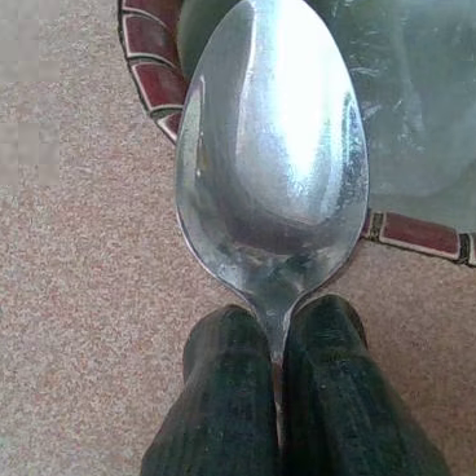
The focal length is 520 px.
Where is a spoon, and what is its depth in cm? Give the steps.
Pixel: (272, 161)
Opposite edges: (176, 186), (366, 186)
Size in pixels = 366 - 176 = 190 px
Physical size ≈ 4.1 cm
Depth = focal length × physical size / size in pixels = 520 × 4.1 / 190 = 11.2 cm
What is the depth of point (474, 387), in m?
0.099
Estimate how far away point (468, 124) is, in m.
0.311
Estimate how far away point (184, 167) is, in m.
0.116
